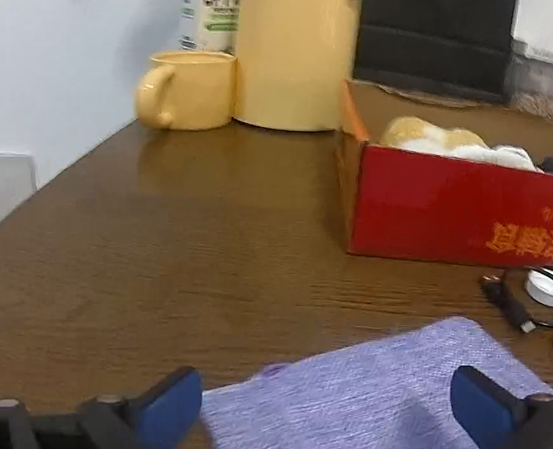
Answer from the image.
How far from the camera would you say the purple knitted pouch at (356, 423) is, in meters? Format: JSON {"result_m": 0.165}
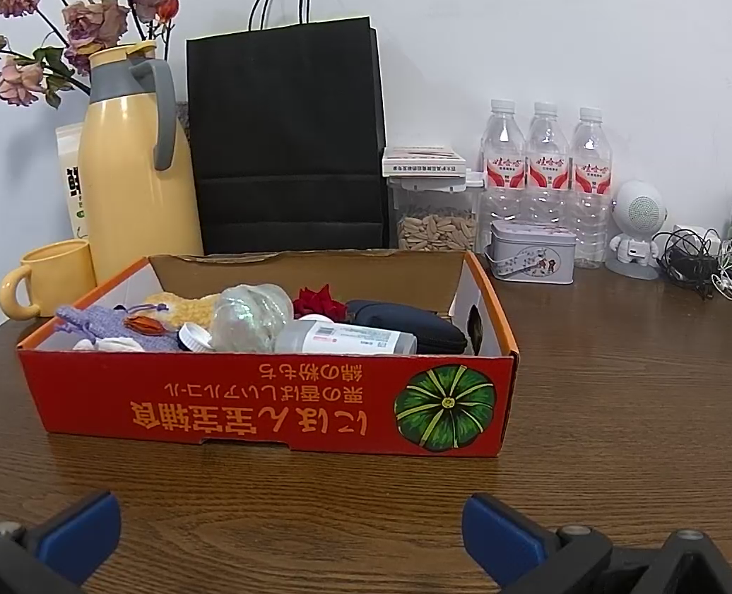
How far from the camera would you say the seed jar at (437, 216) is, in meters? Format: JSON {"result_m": 0.638}
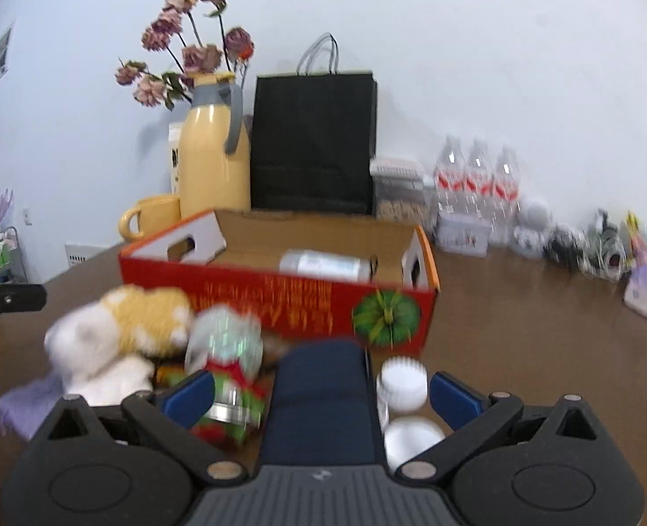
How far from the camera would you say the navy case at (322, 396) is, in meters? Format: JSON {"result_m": 0.117}
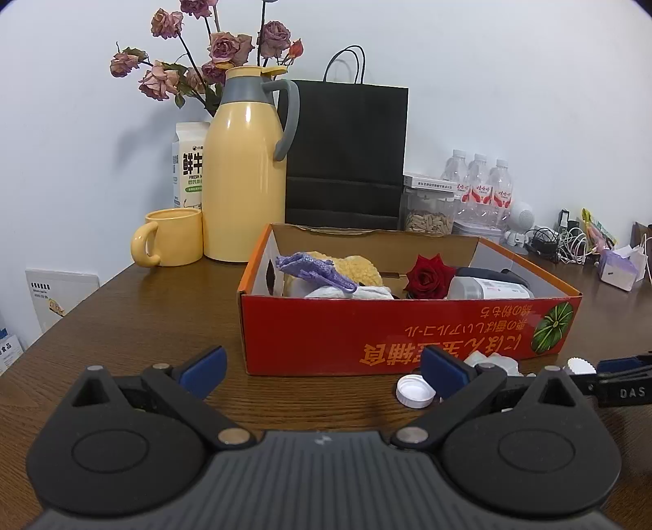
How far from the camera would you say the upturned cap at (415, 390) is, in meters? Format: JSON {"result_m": 0.203}
